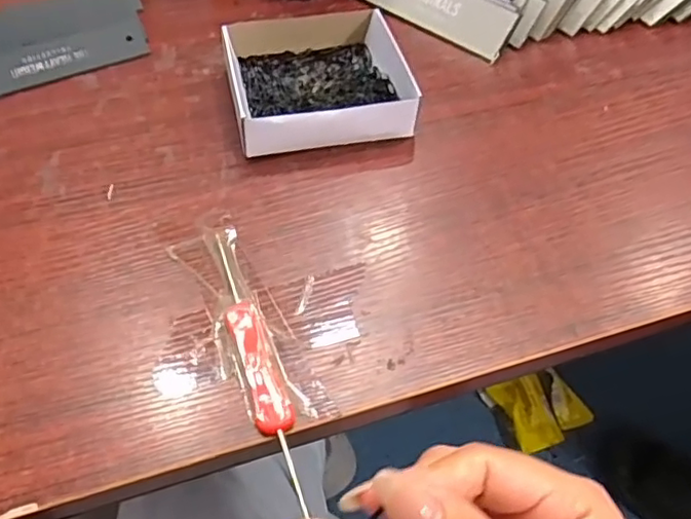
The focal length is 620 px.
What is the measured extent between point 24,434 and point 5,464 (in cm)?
1.4

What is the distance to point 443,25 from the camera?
0.441 meters

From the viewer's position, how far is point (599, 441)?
103.5 cm

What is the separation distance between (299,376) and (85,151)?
199 mm

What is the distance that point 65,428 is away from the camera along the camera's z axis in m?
0.250

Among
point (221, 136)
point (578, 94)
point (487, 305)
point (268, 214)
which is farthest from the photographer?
point (578, 94)

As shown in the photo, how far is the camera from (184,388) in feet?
0.864

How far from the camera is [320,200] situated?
1.118 feet

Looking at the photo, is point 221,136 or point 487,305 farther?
point 221,136

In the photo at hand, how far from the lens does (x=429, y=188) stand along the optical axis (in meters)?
0.348

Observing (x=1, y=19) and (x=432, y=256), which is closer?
(x=432, y=256)

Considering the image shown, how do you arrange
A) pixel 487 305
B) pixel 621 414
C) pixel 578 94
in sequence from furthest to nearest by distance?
pixel 621 414, pixel 578 94, pixel 487 305

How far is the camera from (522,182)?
1.170 ft

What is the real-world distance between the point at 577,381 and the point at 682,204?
781 mm

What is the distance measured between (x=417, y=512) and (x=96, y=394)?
15.7 centimetres

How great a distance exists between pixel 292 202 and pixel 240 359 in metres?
0.103

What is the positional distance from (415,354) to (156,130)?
21.1 cm

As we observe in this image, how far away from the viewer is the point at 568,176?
36.1cm

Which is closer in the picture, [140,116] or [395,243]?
[395,243]

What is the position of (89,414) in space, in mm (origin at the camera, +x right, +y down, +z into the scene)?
(-110, 67, 254)

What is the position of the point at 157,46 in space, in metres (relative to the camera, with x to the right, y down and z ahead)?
(-0.132, -0.148, 0.424)

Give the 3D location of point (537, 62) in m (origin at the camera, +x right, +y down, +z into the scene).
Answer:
(0.127, -0.132, 0.434)

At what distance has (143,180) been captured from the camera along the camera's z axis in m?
0.343
